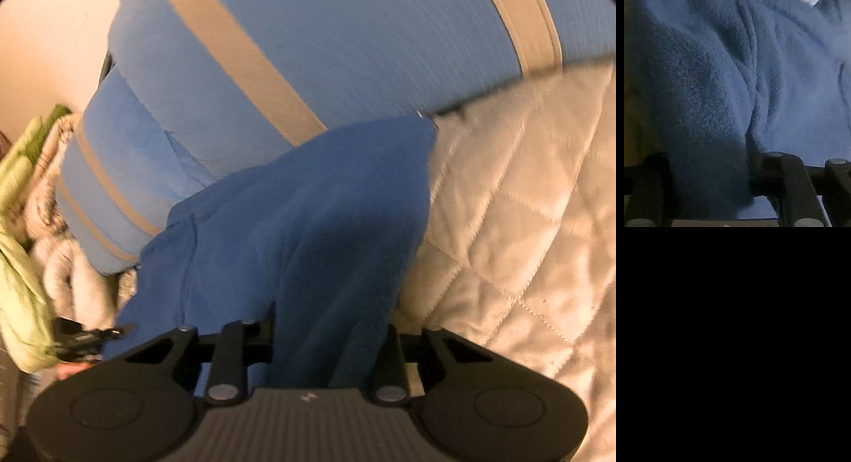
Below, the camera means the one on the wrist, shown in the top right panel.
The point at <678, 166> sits 0.097m from the camera.
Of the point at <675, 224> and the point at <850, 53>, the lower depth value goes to the point at <675, 224>.
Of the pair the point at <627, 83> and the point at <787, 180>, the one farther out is the point at <627, 83>.
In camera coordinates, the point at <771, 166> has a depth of 0.099m.
